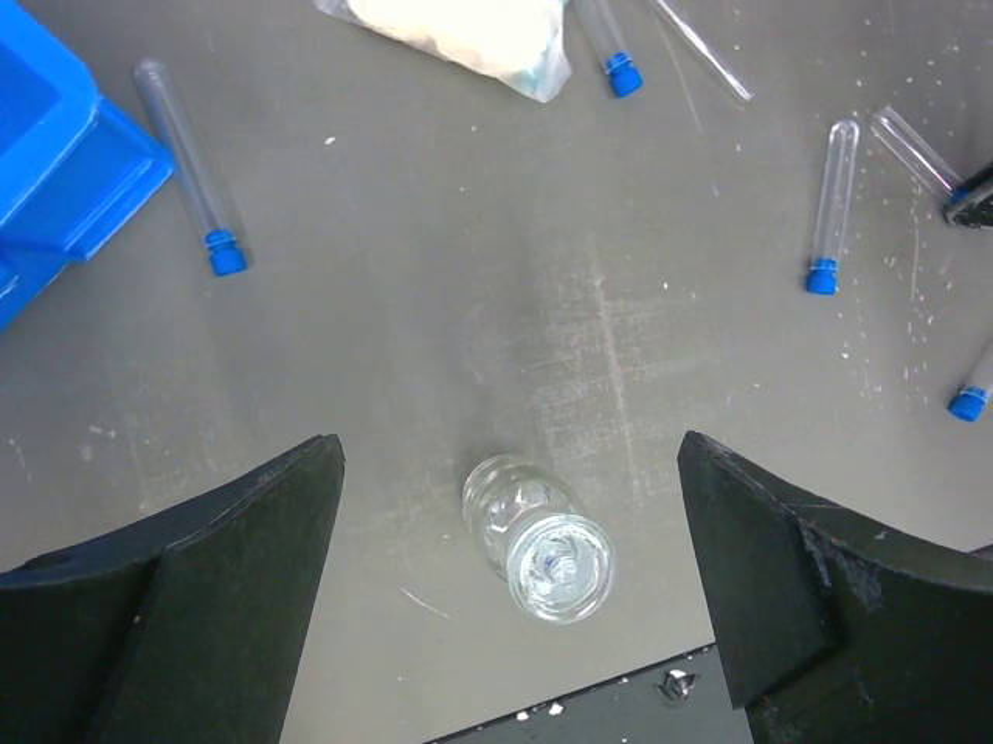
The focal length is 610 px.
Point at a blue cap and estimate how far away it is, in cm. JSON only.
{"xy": [626, 78], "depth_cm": 27.4}
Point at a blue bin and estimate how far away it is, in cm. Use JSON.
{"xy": [81, 169], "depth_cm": 19.4}
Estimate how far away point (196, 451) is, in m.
0.260
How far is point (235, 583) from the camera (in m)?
0.094
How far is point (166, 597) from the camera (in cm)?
7.6
